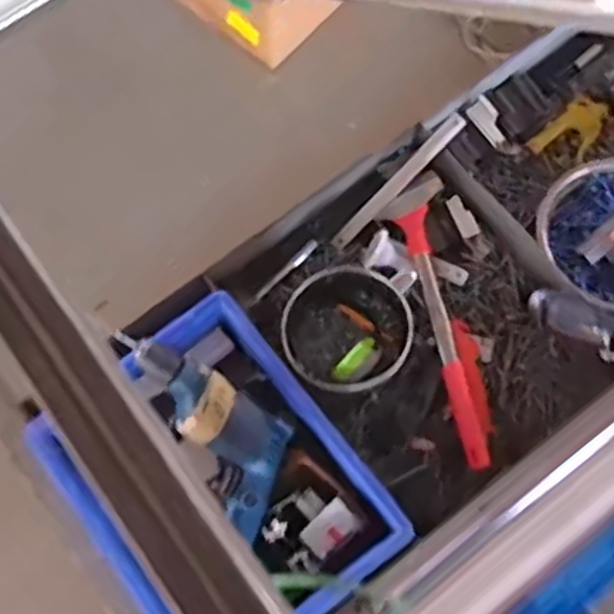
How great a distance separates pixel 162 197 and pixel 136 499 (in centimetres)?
96.0

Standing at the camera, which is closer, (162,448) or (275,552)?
(162,448)

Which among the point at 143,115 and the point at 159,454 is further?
the point at 143,115

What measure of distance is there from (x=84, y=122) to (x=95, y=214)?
16.3 cm

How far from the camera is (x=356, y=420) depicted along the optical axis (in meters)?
0.929

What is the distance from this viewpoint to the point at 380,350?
3.001 feet

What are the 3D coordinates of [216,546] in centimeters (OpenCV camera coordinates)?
(-6.7, 17.7, 58.1)

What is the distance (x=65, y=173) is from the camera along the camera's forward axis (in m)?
1.416

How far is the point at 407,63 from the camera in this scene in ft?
5.268

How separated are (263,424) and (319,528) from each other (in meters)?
0.123

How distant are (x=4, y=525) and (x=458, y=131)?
0.892 meters

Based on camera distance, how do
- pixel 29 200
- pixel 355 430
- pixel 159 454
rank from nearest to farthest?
1. pixel 159 454
2. pixel 355 430
3. pixel 29 200

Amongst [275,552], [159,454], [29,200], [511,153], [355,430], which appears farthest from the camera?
[29,200]

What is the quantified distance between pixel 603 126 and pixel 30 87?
0.933m

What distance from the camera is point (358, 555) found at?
0.837 m

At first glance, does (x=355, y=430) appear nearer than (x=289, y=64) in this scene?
Yes

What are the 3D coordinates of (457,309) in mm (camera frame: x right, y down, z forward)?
(186, 4, 984)

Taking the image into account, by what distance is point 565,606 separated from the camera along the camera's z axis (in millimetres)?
445

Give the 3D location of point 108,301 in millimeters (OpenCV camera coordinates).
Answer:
(-359, -10, 1436)

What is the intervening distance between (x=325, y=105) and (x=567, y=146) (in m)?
0.692

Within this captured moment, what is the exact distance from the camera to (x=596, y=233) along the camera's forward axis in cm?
97.0

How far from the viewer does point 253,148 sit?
150.1cm

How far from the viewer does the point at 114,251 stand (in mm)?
1450
